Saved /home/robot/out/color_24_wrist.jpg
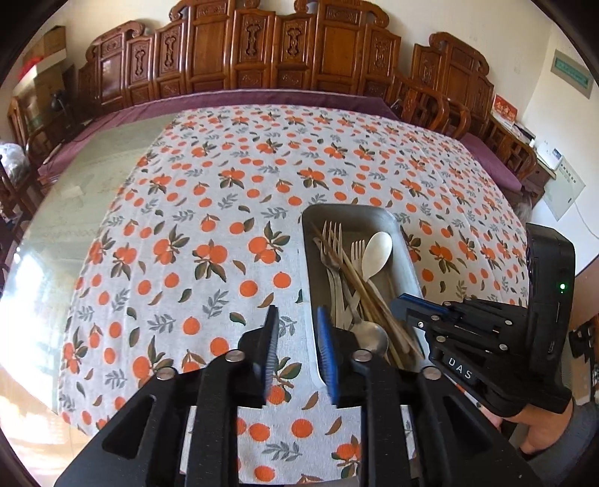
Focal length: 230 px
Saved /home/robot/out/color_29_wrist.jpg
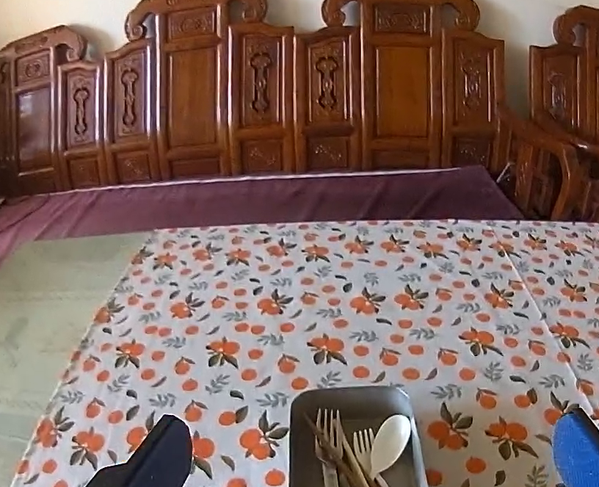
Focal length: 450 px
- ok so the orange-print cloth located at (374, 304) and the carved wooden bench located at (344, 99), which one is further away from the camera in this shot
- the carved wooden bench
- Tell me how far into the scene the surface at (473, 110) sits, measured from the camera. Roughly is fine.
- 1389 mm
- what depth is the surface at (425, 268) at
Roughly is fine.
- 730 mm
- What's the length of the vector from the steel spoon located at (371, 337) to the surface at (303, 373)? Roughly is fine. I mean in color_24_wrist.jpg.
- 79 mm
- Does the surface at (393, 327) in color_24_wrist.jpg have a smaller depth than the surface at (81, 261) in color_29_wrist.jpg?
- yes
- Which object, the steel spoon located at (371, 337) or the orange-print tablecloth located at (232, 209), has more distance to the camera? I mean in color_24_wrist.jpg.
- the orange-print tablecloth
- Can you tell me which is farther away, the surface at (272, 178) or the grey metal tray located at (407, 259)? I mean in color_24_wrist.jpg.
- the surface at (272, 178)
